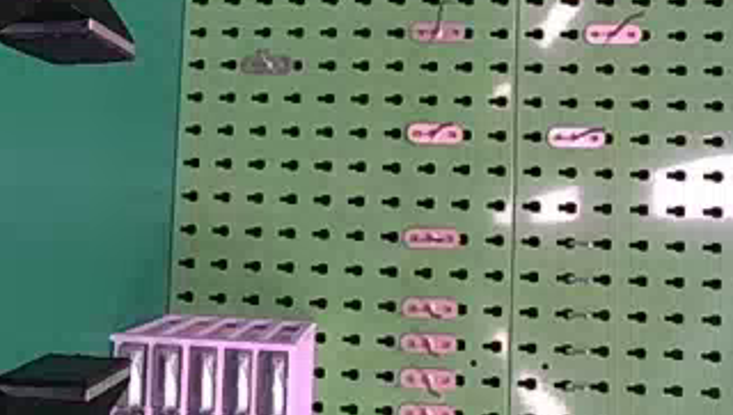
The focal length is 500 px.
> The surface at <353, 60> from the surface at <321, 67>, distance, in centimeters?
That's roughly 6.1 cm.
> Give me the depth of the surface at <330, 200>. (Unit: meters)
0.739 m or so.
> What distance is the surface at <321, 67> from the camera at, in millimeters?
760 mm from the camera.
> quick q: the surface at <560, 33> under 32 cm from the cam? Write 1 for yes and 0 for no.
0
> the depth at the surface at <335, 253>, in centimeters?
Approximately 71.4 cm.
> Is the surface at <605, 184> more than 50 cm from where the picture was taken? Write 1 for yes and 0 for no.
1
